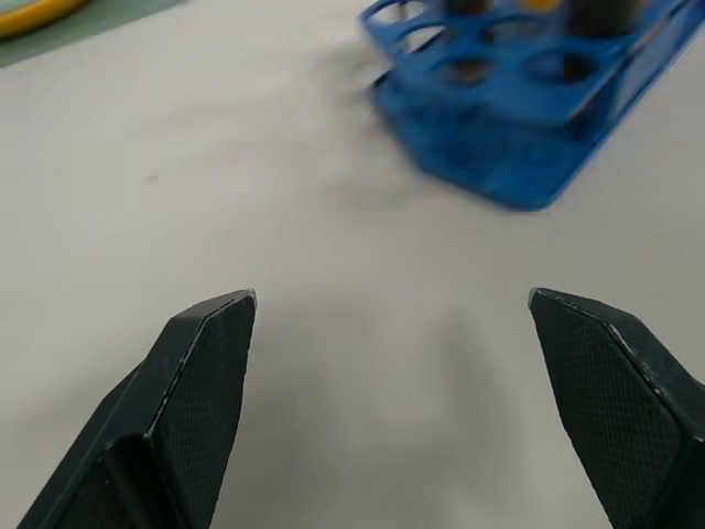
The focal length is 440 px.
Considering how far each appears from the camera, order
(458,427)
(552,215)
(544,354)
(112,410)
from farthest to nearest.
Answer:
(552,215) > (458,427) > (544,354) > (112,410)

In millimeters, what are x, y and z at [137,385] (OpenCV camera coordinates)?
(-32, 18, 64)

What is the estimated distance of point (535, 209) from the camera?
0.175 m

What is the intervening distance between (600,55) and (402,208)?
9.1 cm

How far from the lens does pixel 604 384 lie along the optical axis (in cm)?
7.3

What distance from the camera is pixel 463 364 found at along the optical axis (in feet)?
0.439

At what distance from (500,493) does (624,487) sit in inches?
1.65

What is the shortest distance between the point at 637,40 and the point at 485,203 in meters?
0.078

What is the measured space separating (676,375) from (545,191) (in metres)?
0.122

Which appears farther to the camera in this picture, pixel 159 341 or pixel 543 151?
pixel 543 151

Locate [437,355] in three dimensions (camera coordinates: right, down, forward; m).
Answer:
(0.027, 0.028, 0.138)

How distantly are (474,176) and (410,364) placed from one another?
0.090 m

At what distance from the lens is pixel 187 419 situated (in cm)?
6.5

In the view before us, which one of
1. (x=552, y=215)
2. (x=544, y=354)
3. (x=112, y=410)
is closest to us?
(x=112, y=410)

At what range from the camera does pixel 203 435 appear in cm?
7.0

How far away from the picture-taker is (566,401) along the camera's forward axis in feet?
0.285

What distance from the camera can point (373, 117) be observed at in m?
0.236

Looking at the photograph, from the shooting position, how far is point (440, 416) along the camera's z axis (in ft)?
0.407

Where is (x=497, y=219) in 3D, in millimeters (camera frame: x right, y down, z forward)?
(58, -18, 176)

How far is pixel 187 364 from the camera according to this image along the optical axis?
0.218 feet

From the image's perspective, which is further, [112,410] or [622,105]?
[622,105]

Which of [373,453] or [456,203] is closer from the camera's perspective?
[373,453]
